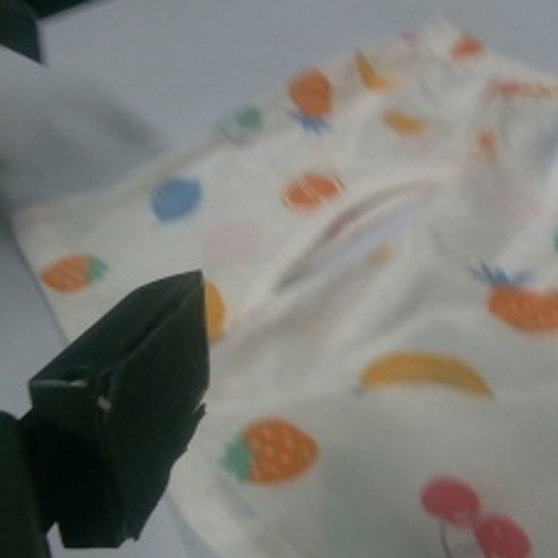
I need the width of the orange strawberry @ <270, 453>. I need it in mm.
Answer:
24 millimetres
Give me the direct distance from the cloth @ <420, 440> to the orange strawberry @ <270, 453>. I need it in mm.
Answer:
51 millimetres
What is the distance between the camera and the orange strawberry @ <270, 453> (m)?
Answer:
0.182 metres
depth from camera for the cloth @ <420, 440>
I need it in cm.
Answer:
17.8 centimetres
